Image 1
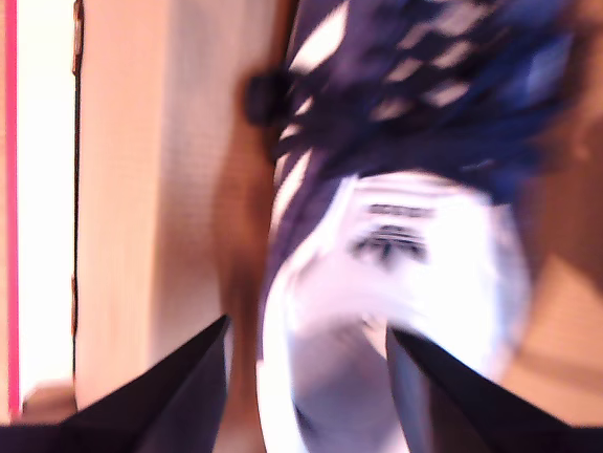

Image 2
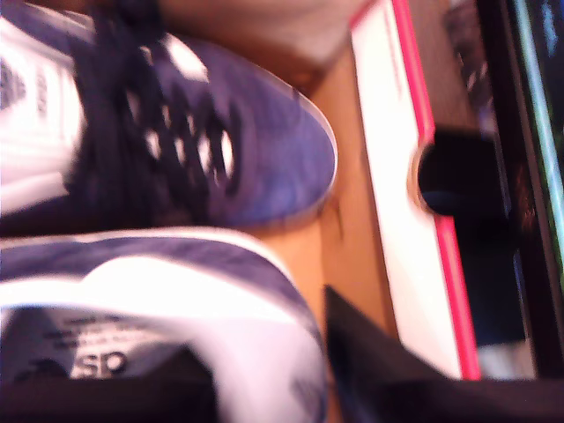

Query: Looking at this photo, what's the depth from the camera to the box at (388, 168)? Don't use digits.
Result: Eight inches.
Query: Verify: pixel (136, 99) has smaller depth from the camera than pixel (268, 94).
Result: Yes.
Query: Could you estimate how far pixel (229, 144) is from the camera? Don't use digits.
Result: Eight inches.
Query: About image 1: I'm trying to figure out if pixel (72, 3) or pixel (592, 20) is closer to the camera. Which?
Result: Pixel (592, 20).
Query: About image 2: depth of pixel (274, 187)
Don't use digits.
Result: Eight inches.
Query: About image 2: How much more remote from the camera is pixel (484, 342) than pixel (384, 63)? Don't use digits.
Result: Four inches.
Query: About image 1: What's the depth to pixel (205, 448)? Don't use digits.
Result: Four inches.
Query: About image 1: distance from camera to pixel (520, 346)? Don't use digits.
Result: Nine inches.
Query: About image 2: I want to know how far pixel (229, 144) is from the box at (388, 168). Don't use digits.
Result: Three inches.
